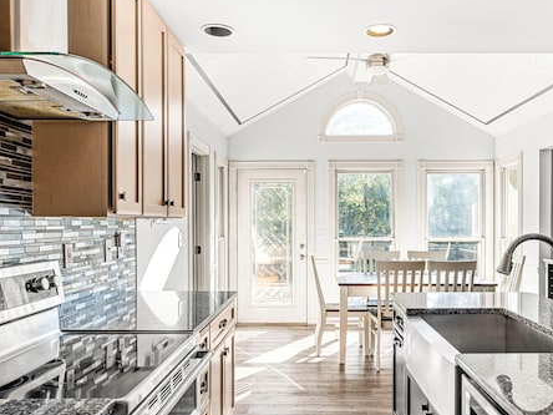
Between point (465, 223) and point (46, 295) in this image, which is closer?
point (46, 295)

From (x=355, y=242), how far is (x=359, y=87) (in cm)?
193

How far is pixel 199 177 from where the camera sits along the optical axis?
5137 millimetres

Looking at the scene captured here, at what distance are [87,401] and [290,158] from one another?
5.23 meters

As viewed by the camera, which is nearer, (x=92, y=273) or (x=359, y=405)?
(x=92, y=273)

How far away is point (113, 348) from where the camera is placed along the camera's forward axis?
170cm

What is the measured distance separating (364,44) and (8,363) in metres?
2.33

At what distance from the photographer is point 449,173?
6130 mm

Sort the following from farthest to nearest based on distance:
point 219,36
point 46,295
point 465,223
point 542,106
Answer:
point 465,223
point 542,106
point 219,36
point 46,295

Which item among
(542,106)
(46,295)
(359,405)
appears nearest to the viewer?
(46,295)

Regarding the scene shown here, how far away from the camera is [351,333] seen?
18.8ft

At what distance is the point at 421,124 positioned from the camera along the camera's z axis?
20.2 ft

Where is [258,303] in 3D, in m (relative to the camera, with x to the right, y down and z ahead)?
(-0.22, 1.21, 6.26)

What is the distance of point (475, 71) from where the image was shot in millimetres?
4672

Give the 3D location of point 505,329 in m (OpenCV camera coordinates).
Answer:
(1.08, 0.58, 2.25)

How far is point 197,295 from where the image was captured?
9.49 feet

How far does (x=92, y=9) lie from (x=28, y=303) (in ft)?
3.54

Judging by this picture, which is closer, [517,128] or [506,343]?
[506,343]

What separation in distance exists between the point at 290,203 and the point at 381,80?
2.25m

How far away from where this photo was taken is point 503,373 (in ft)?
4.17

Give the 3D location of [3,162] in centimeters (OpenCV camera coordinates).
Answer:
(-94, -15, 182)

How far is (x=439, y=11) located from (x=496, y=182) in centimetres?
411

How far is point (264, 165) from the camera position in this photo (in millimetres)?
6265
